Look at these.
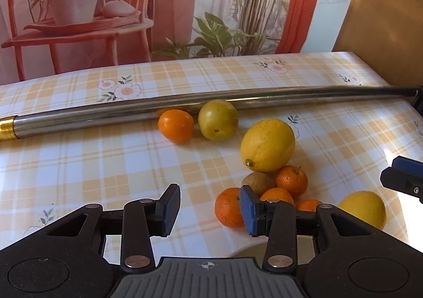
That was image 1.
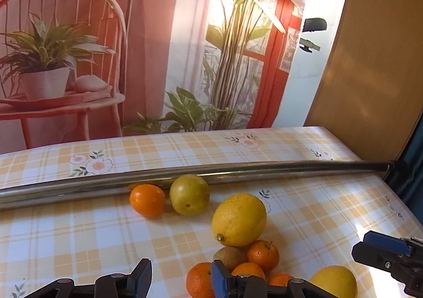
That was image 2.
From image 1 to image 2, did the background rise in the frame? no
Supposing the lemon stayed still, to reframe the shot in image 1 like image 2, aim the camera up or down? up
